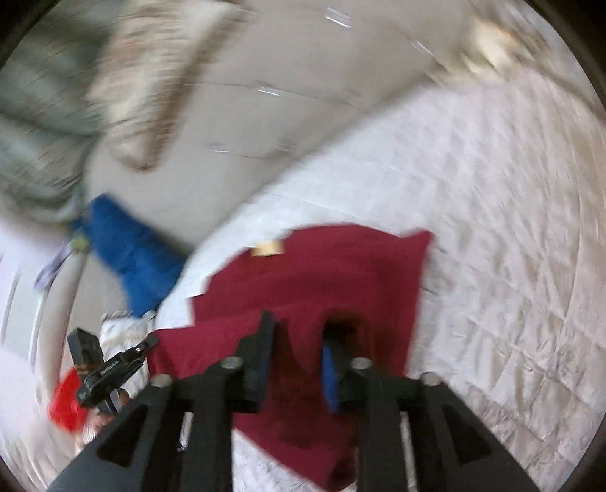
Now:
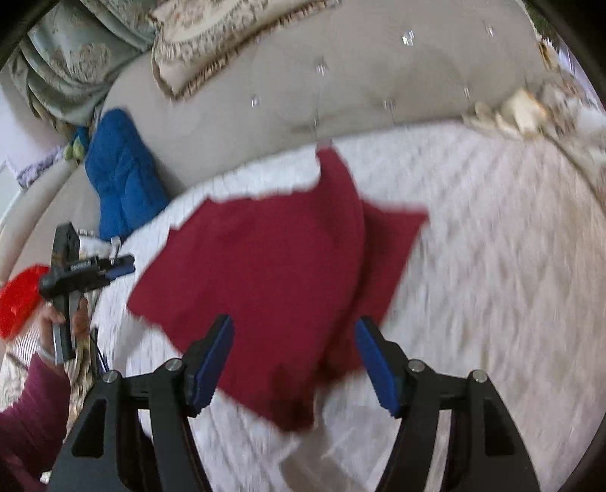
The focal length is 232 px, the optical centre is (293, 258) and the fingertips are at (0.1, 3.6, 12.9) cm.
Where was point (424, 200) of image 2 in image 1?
[424, 204]
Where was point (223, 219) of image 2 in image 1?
[237, 279]
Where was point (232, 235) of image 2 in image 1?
[250, 293]
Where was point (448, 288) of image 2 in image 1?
[471, 313]
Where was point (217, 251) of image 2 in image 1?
[241, 312]
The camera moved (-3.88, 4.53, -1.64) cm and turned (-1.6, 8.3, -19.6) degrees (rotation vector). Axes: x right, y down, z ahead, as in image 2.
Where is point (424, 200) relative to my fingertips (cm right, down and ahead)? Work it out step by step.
In image 1: (424, 204)
Lens distortion: too large to triangulate
Estimated depth: about 21.2 cm
Right of the camera: about 14.0 cm
Down from the camera: about -6.2 cm
Offset = (right, down, depth) - fingertips = (14.0, -6.2, 21.2) - (0.1, 3.6, 12.9) = (13.9, -9.8, 8.3) cm
Between the fingers? no
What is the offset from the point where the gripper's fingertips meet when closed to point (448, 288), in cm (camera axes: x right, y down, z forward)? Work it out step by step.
In image 1: (471, 313)
Lens distortion: too large to triangulate
Estimated depth: about 15.2 cm
Right of the camera: about 12.3 cm
Down from the camera: about 2.4 cm
Offset = (right, down, depth) - fingertips = (12.3, 2.4, 15.2) - (0.1, 3.6, 12.9) = (12.2, -1.2, 2.3) cm
Between the fingers? no
